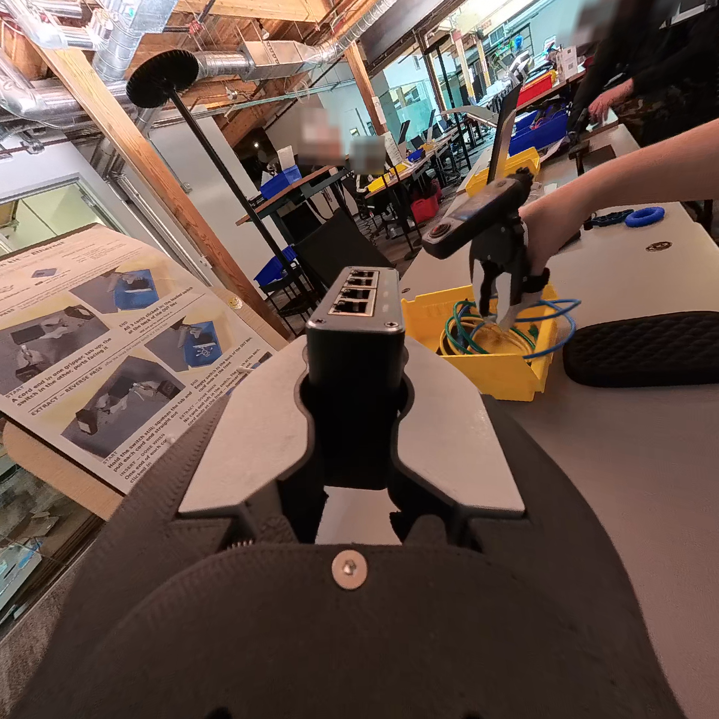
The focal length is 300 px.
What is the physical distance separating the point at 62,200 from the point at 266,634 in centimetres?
511.5

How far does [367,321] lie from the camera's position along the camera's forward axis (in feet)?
0.27

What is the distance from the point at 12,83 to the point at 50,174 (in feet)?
3.77

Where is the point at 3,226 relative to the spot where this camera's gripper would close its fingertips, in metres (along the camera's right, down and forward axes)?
(-4.601, -1.709, 3.759)

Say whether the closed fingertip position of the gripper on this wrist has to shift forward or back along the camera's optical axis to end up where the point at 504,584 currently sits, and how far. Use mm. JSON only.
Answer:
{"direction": "back", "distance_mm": 96}

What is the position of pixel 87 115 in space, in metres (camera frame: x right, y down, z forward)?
(-2.254, -2.024, 2.502)

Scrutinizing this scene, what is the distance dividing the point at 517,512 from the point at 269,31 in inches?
284.72

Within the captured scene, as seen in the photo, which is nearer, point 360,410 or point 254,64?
point 360,410

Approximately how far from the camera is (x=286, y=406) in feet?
0.29

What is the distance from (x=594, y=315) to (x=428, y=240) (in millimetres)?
370

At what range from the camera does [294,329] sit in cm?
353.8

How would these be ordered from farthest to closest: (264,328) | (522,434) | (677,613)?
1. (264,328)
2. (677,613)
3. (522,434)

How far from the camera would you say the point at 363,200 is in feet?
14.42

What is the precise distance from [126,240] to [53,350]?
0.23 metres

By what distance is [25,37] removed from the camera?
2.18 m

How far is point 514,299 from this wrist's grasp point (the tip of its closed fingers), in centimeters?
30.1

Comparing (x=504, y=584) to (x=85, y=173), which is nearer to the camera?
(x=504, y=584)

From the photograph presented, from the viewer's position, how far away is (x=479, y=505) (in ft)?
0.21

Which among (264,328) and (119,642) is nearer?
(119,642)

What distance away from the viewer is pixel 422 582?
48 mm

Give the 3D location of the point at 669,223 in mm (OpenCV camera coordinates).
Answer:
(674, -296, 655)

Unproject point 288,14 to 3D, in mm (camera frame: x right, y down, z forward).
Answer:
(-956, -4650, 4065)

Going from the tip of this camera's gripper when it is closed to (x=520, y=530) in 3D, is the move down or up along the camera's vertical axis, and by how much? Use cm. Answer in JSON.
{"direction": "down", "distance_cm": 4.3}

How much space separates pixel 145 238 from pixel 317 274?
368.3 centimetres

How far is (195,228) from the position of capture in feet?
8.98

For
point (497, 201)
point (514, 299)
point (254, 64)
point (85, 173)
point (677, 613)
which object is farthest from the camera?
point (254, 64)

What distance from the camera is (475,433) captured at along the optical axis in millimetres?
80
